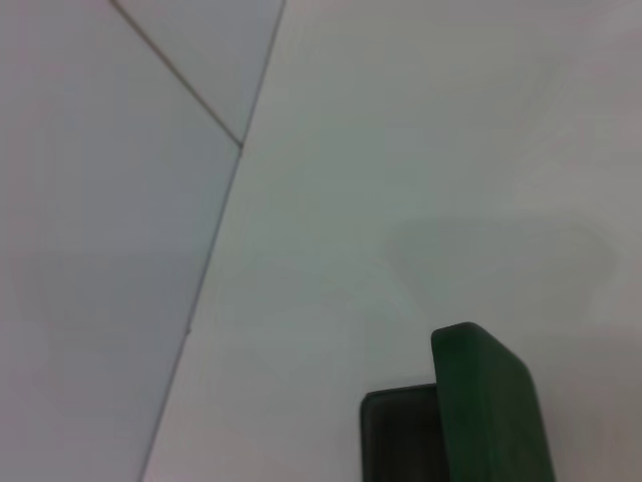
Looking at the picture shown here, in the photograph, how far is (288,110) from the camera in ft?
1.458

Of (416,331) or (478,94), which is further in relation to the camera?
(478,94)

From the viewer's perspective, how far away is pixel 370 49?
1.434 ft

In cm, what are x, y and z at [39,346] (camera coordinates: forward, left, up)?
(29.1, 13.0, -4.9)

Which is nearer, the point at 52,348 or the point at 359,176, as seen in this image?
the point at 52,348

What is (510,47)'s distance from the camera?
38.0 centimetres

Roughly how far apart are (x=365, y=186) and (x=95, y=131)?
0.158 meters

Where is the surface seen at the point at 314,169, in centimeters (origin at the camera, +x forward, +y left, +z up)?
(40.4, 0.0, 5.0)

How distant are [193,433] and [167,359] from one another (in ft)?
0.154

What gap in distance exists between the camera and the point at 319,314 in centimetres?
34.6

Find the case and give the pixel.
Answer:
(490, 412)

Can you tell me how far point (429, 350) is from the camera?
1.002ft

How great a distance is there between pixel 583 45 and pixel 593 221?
0.118 metres

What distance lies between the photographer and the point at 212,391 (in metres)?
0.353

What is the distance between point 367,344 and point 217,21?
0.250 meters

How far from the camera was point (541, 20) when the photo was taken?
379 mm

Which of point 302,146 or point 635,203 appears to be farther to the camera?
point 302,146

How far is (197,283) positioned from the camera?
0.394 meters
